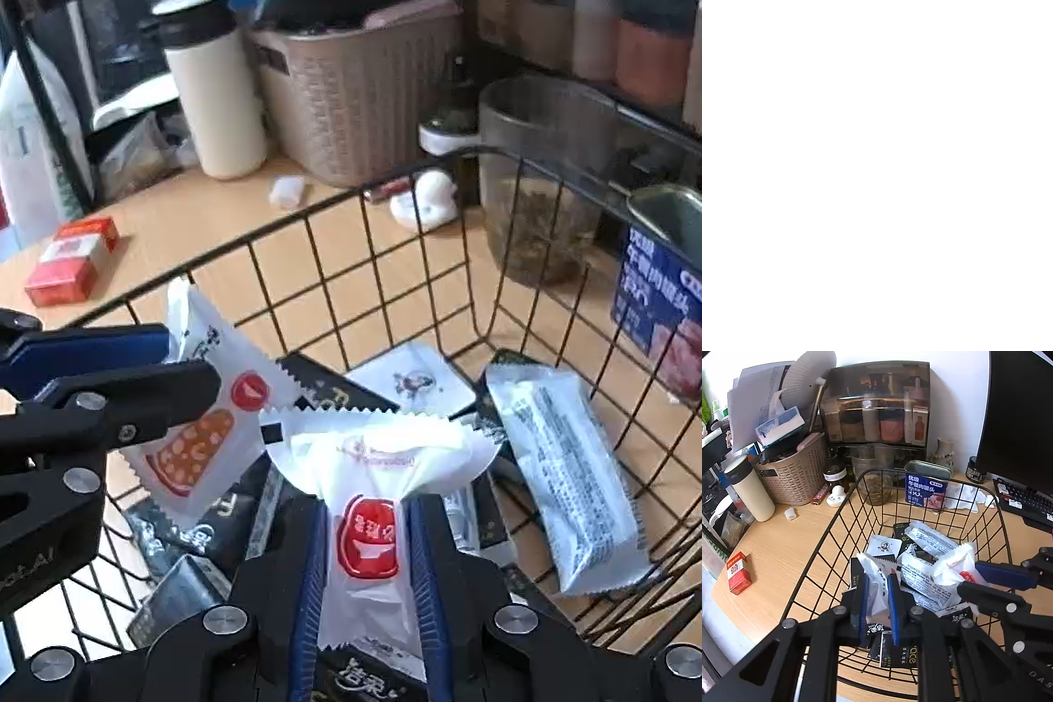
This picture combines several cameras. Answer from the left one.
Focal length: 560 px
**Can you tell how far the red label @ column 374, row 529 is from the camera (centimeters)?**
Approximately 11.9 centimeters.

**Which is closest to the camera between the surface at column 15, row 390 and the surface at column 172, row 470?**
The surface at column 15, row 390.

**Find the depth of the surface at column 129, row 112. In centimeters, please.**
Approximately 71.1 centimeters.

